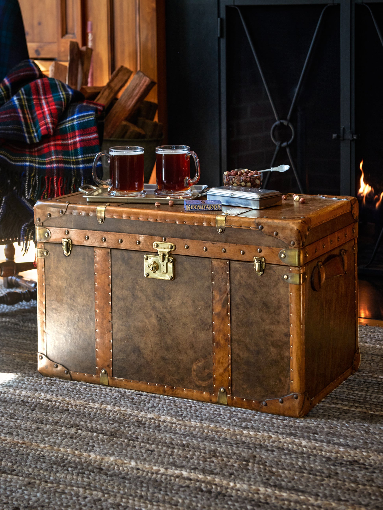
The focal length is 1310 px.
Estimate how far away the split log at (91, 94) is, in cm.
410.6
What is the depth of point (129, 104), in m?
3.941
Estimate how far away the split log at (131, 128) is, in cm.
386.7
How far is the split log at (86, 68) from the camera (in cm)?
423.9
